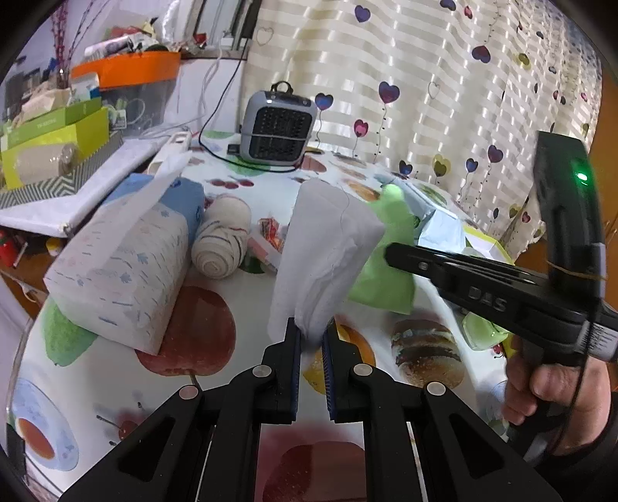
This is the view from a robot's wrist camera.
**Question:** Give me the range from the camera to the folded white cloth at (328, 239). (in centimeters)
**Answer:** 8.9 centimeters

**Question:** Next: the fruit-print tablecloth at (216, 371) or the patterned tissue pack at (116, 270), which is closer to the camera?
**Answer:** the patterned tissue pack

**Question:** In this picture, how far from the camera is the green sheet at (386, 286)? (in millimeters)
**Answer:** 184 millimeters

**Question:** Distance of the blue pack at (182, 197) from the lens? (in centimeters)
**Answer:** 16.5 centimeters

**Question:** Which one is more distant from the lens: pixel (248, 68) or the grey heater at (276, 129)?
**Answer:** pixel (248, 68)

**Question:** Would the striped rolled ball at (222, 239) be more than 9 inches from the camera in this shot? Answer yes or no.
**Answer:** no

